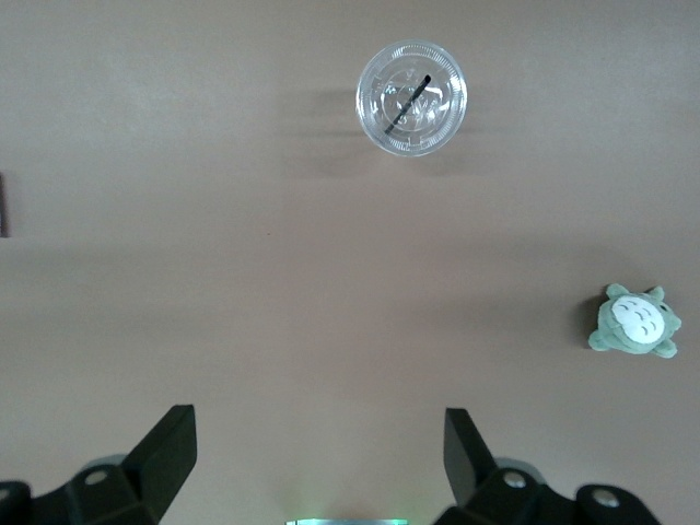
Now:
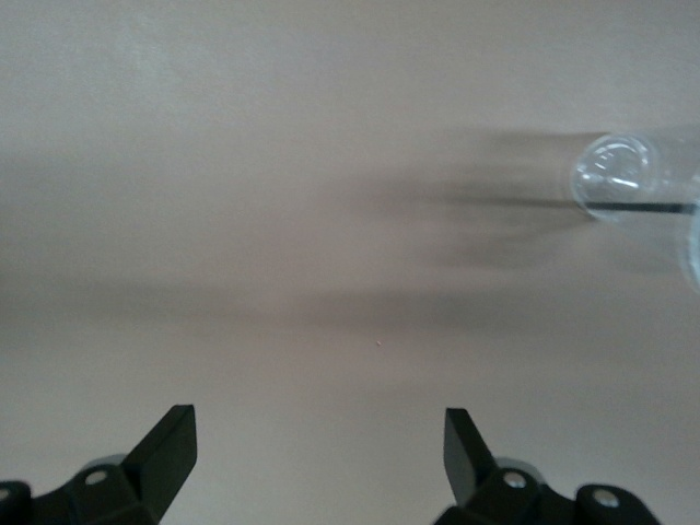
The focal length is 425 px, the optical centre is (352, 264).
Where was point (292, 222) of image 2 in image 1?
[208, 157]
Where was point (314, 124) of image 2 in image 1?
[214, 96]
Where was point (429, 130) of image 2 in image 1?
[280, 94]
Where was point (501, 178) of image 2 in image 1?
[329, 120]
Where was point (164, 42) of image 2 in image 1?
[126, 56]
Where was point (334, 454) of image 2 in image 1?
[252, 318]
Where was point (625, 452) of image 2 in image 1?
[452, 307]
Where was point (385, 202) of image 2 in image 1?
[261, 140]
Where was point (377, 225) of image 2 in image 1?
[259, 155]
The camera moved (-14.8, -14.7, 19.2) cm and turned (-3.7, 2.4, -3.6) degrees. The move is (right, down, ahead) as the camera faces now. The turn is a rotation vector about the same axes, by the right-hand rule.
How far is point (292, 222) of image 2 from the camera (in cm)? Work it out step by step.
Same point in image 1: (208, 157)
Lens distortion: small
Corrected for the turn = (208, 157) rotated by (3.7, -2.4, 3.6) degrees = (193, 116)
Parallax in y = 116 - 222 = -106 px
Pixels from centre = 116 - 264 = -148 px
Depth = (focal length * move down - pixels from centre * move ahead) / parallax = (425 * (-14.7) - (-148) * 19.2) / (-106) = (-6247.5 - (-2841.6)) / (-106) = -3405.9 / (-106) = 32.1 cm
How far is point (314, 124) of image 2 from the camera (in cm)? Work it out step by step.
Same point in image 1: (214, 96)
Lens distortion: small
Corrected for the turn = (214, 96) rotated by (3.7, -2.4, 3.6) degrees = (202, 51)
Parallax in x = 202 - 314 = -112 px
Pixels from centre = 202 - 352 = -150 px
Depth = (focal length * move right - pixels from centre * move ahead) / parallax = (425 * (-14.8) - (-150) * 19.2) / (-112) = (-6290 - (-2880)) / (-112) = -3410 / (-112) = 30.4 cm
